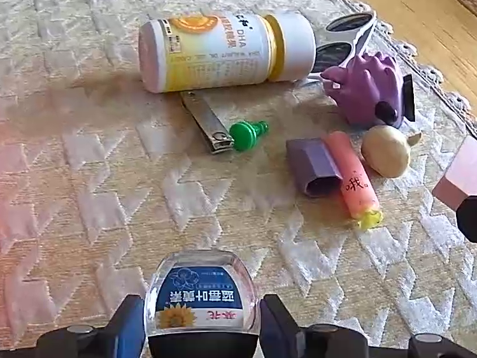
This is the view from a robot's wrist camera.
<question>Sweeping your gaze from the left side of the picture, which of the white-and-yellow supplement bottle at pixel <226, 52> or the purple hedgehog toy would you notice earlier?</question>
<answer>the white-and-yellow supplement bottle</answer>
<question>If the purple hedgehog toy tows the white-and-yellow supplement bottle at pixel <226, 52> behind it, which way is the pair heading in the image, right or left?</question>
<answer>right</answer>
